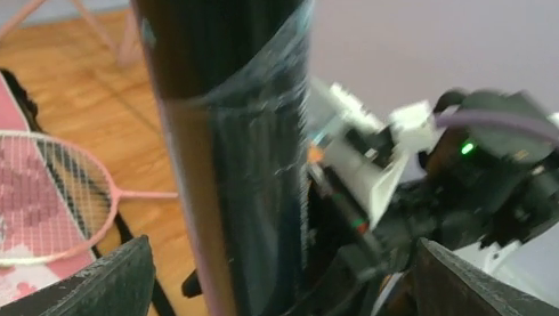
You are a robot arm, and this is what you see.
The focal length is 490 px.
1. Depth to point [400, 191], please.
Point [400, 191] sits 32.2 cm from the camera.
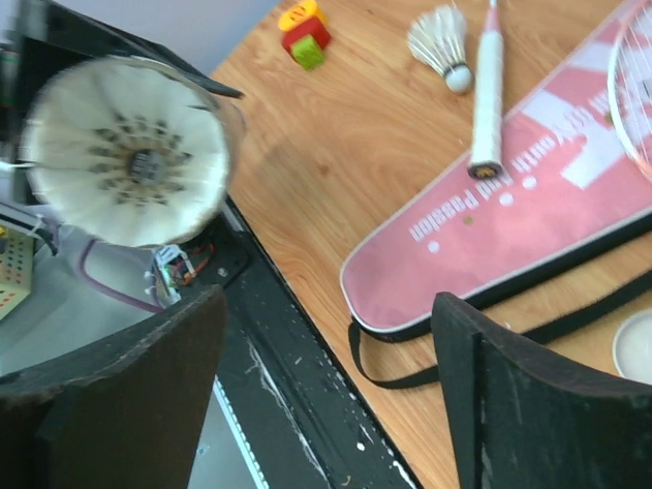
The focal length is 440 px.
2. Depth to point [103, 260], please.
Point [103, 260] sits 69.4 cm from the camera.
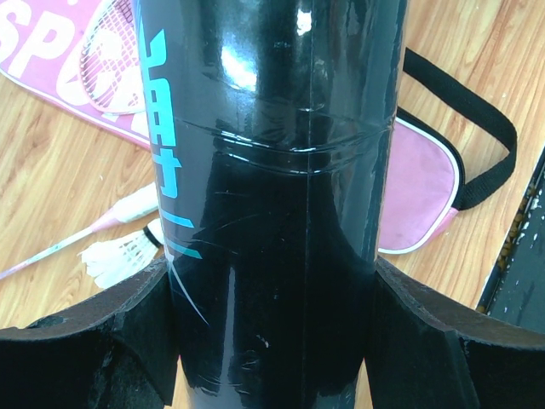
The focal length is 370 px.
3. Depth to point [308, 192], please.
Point [308, 192] sits 8.5 cm from the camera.
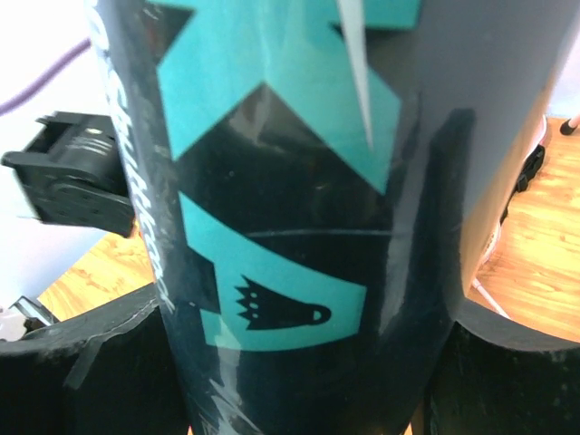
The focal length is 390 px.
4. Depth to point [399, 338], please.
Point [399, 338] sits 6.7 cm from the camera.
